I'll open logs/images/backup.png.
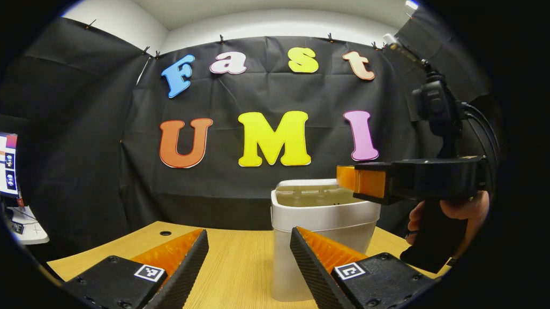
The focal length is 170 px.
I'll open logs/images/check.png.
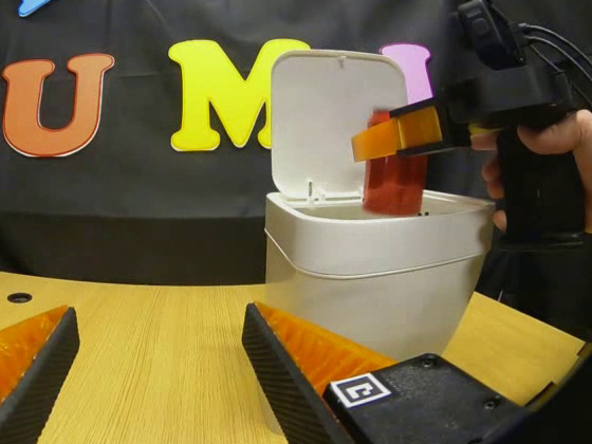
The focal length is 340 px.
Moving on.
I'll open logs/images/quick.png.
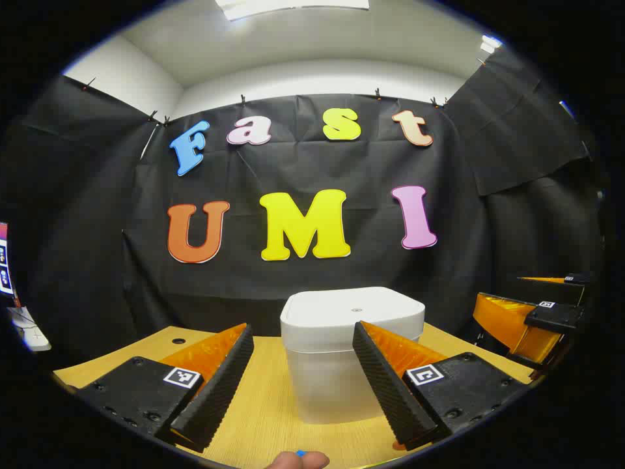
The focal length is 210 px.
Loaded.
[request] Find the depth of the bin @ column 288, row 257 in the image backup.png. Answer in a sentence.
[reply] The bin @ column 288, row 257 in the image backup.png is at a depth of 22.8 centimetres.
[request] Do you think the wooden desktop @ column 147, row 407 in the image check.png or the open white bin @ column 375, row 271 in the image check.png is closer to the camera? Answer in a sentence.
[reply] Between the open white bin @ column 375, row 271 in the image check.png and the wooden desktop @ column 147, row 407 in the image check.png, the nearer to the camera turns out to be the open white bin.
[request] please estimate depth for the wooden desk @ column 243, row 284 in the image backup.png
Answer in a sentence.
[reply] Along the camera's viewing axis, the wooden desk @ column 243, row 284 in the image backup.png is 31.0 centimetres out.
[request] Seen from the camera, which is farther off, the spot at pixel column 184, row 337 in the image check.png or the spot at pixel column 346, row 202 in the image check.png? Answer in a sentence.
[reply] Between the spot at pixel column 184, row 337 in the image check.png and the spot at pixel column 346, row 202 in the image check.png, the more distant from the lens is the spot at pixel column 184, row 337 in the image check.png.
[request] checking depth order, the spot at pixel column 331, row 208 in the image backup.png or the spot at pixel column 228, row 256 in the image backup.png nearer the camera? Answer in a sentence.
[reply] For the spot at pixel column 331, row 208 in the image backup.png versus the spot at pixel column 228, row 256 in the image backup.png, closer to the camera is the spot at pixel column 331, row 208 in the image backup.png.
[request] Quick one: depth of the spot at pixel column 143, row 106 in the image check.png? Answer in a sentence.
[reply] The range from the camera to the spot at pixel column 143, row 106 in the image check.png is 68.1 centimetres.
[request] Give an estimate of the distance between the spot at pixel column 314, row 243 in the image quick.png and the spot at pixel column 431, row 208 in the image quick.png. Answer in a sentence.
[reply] Going straight from the spot at pixel column 314, row 243 in the image quick.png to the spot at pixel column 431, row 208 in the image quick.png covers 54.8 centimetres.
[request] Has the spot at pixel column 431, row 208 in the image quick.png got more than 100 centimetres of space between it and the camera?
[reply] Nope.
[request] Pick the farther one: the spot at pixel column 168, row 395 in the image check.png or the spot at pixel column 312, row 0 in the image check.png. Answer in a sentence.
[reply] From the camera's viewpoint, the farther of the spot at pixel column 168, row 395 in the image check.png and the spot at pixel column 312, row 0 in the image check.png is the spot at pixel column 312, row 0 in the image check.png.
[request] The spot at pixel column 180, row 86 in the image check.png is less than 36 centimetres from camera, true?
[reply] Nope.
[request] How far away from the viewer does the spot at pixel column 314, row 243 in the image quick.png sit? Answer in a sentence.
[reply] From where the picture was taken, the spot at pixel column 314, row 243 in the image quick.png is about 83.3 centimetres away.
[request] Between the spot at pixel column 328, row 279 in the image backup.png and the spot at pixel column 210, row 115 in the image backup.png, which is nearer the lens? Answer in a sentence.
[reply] Between the spot at pixel column 328, row 279 in the image backup.png and the spot at pixel column 210, row 115 in the image backup.png, the nearer to the camera turns out to be the spot at pixel column 328, row 279 in the image backup.png.
